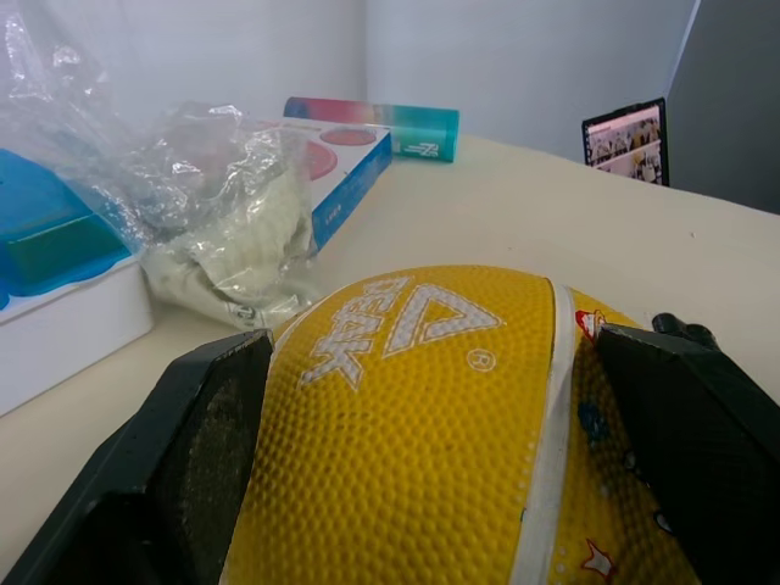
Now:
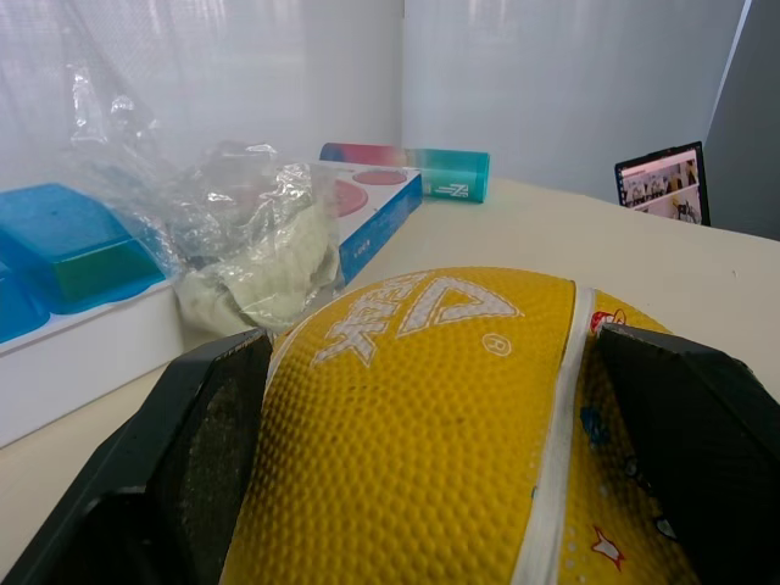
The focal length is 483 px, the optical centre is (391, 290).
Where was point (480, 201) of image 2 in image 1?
[450, 161]
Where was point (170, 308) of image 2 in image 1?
[137, 285]
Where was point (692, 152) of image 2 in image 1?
[656, 109]
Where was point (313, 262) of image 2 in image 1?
[286, 233]
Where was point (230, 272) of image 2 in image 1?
[201, 247]
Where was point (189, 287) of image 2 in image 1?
[158, 263]
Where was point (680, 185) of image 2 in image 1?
[643, 142]
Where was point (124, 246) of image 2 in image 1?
[85, 222]
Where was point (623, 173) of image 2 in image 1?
[589, 130]
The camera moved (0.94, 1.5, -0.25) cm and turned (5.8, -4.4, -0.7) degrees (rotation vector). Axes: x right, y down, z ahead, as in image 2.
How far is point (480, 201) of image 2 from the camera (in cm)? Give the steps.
Match in image 1: (450, 161)
Lens distortion: small
With the camera's turn undone = (450, 161) rotated by (-5.8, 4.4, 0.7) degrees = (488, 212)
Shift in y = 212 - 201 = 11 px
Pixels from centre = 212 - 290 = -78 px
Depth = (focal length * move down - pixels from centre * move ahead) / shift = (483 * 1.5 - (-78) * (-0.25)) / 11 = (724.5 - 19.5) / 11 = 705 / 11 = 64.1 cm
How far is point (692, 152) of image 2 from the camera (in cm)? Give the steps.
Match in image 1: (656, 109)
Lens distortion: small
With the camera's turn undone = (656, 109) rotated by (-5.8, 4.4, 0.7) degrees = (699, 159)
Shift in x = 699 - 692 = 7 px, too small to triangulate
Estimated depth ~ 99.1 cm
